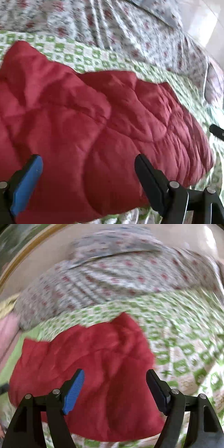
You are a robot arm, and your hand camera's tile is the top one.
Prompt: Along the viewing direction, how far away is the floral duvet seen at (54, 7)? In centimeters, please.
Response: roughly 37.5 cm

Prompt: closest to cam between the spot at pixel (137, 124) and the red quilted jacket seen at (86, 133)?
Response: the red quilted jacket seen at (86, 133)

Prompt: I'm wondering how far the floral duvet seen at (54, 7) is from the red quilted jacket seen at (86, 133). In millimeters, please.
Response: roughly 478 mm

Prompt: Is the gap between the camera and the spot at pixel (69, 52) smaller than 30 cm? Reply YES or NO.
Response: NO

